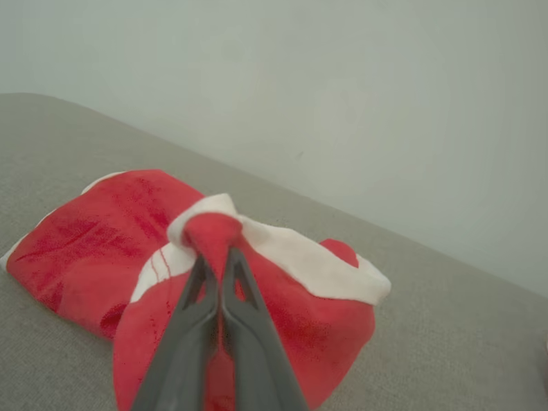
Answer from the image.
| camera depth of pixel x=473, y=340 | 28.6 cm |
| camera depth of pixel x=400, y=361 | 23.9 cm |
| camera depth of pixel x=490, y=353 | 28.2 cm |
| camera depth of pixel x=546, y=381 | 28.0 cm |
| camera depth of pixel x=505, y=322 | 32.5 cm |
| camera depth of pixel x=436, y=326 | 28.2 cm |
